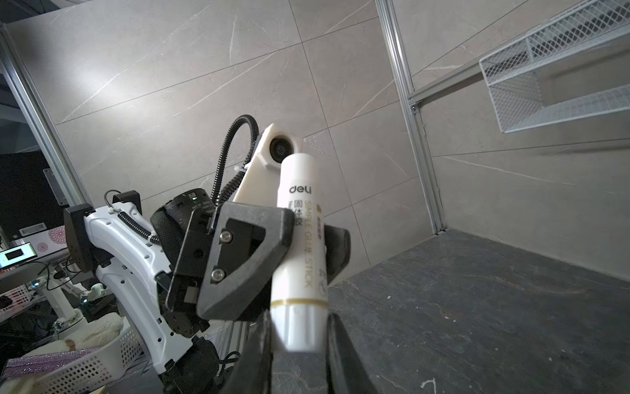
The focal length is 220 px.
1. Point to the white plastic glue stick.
<299, 190>
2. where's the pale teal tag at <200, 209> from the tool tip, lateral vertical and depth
I can't spot any pale teal tag.
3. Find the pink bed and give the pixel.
I don't see any pink bed in this image.
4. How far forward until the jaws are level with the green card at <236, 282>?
I don't see a green card.
